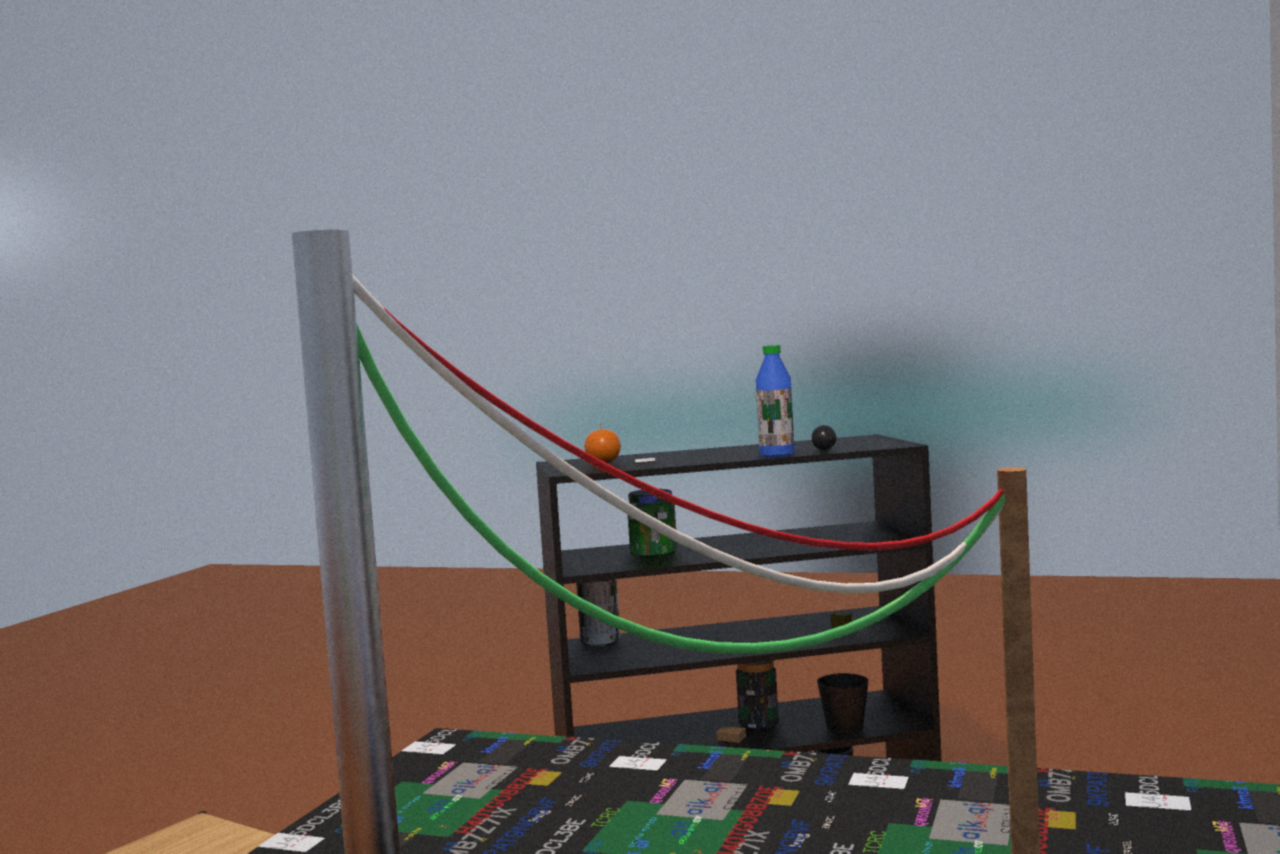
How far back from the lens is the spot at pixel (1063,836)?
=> About 0.83m
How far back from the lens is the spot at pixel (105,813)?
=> About 2.81m
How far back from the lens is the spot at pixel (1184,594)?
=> About 4.20m
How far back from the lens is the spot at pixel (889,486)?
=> About 2.18m
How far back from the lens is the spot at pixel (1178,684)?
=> About 3.25m
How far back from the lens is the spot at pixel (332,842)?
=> About 0.89m
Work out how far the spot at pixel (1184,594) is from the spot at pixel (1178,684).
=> About 1.05m
